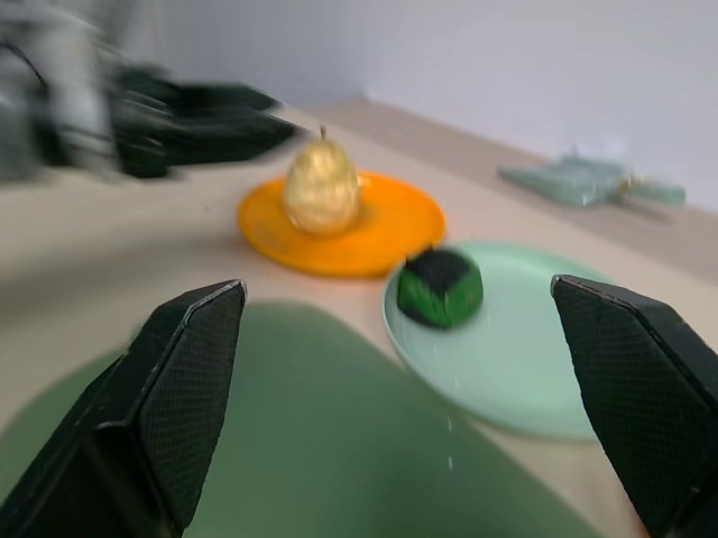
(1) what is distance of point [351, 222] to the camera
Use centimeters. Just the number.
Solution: 44.3
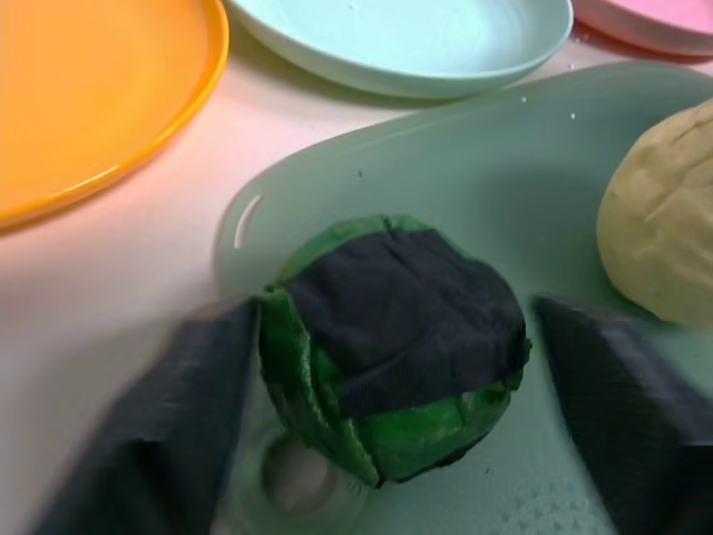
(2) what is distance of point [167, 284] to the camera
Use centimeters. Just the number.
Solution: 13.3
